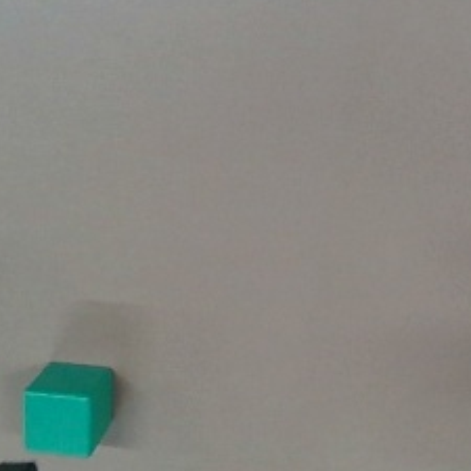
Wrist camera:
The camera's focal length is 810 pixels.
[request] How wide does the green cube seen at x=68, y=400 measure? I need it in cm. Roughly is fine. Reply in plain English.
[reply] 6 centimeters wide.
